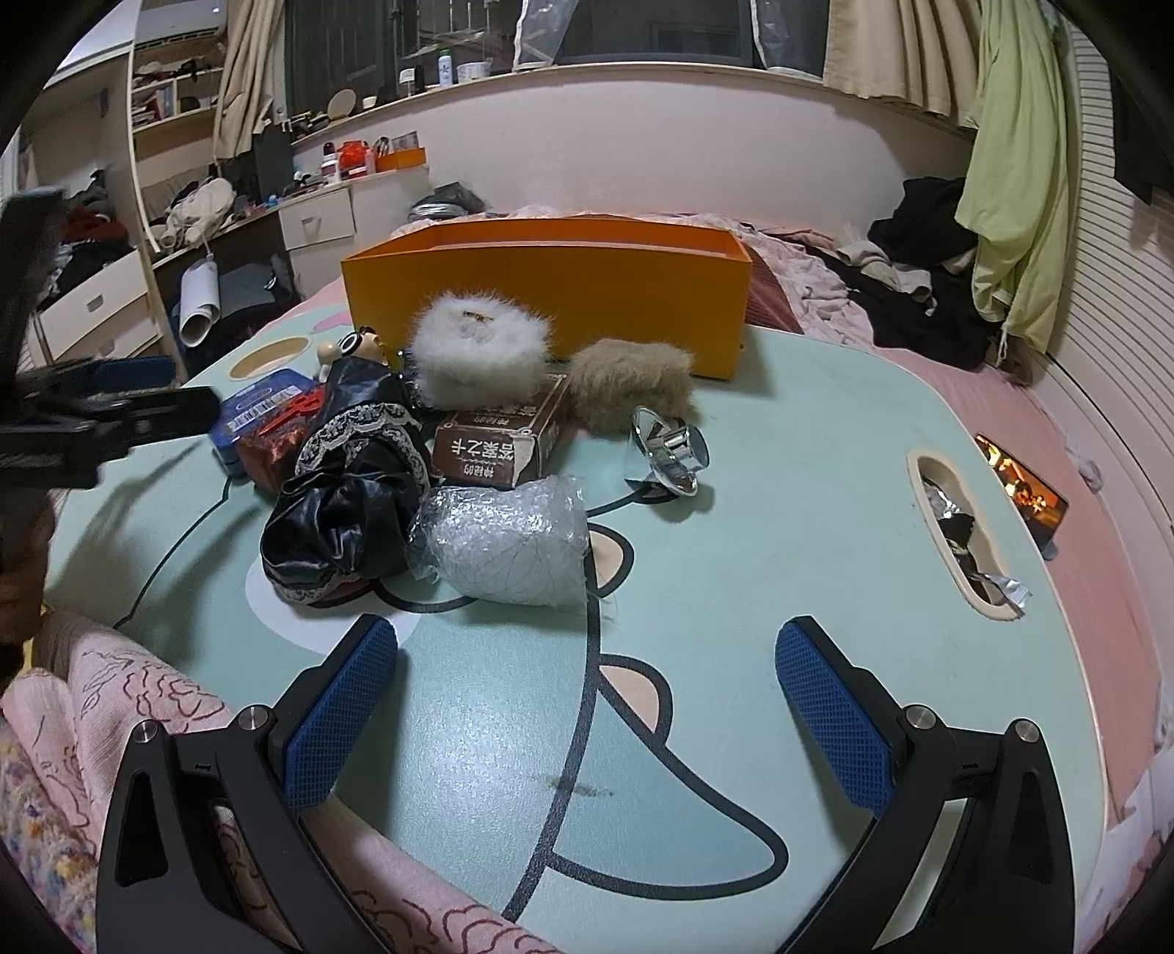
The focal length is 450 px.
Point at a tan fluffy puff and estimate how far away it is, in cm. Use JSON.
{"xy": [632, 382], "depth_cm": 17.5}
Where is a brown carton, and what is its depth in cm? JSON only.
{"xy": [507, 441], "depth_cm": 15.0}
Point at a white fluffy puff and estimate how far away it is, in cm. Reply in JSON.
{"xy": [478, 357], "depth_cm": 14.5}
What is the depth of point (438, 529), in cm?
11.2
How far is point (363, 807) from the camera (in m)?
0.075
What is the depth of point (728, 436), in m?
0.185
